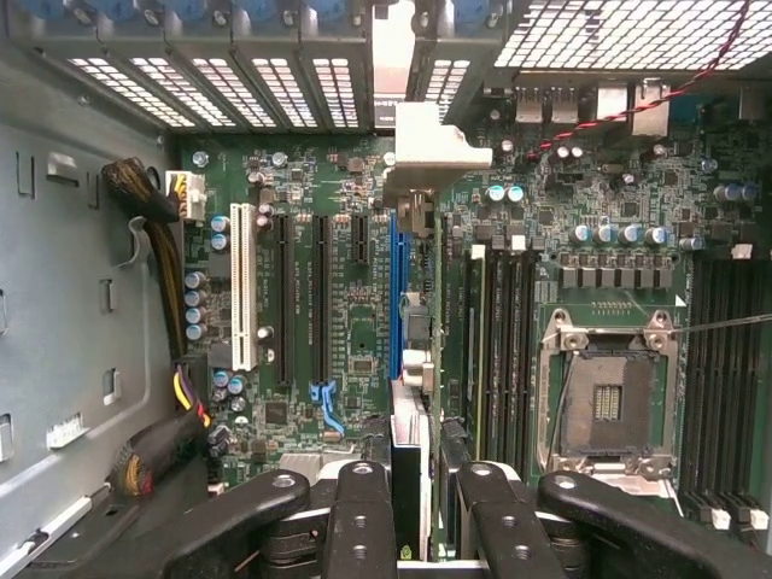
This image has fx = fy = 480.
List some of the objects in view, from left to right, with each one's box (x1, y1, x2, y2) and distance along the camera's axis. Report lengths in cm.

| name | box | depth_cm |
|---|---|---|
| black power cable bundle | [101, 158, 185, 359] | 18.4 |
| black power cable bundle | [111, 410, 206, 496] | 19.4 |
| green computer motherboard | [182, 112, 772, 504] | 25.7 |

